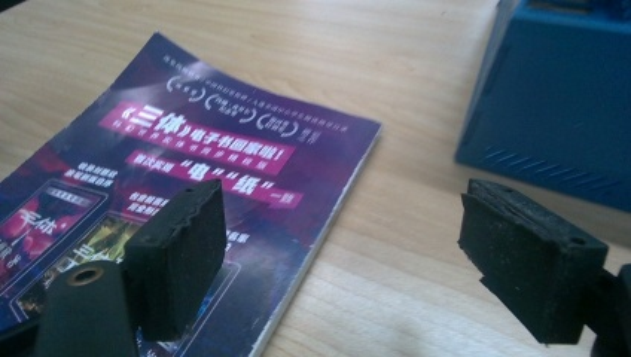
Is the spot at pixel 445,115 more in the foreground than the spot at pixel 216,21? Return a boolean.
=> true
How far does the camera sit from the spot at pixel 514,246?
=> approximately 2.7 inches
Estimate the camera's range to the spot at pixel 484,253.
=> approximately 3.1 inches
Between the spot at pixel 216,21 and the spot at pixel 445,115, how far is it?
=> approximately 9.7 inches
Of the two, the spot at pixel 280,91 and the spot at pixel 402,295, which one is farther back?
=> the spot at pixel 280,91
what is distance of the spot at pixel 261,76 to the camera
=> approximately 10.4 inches
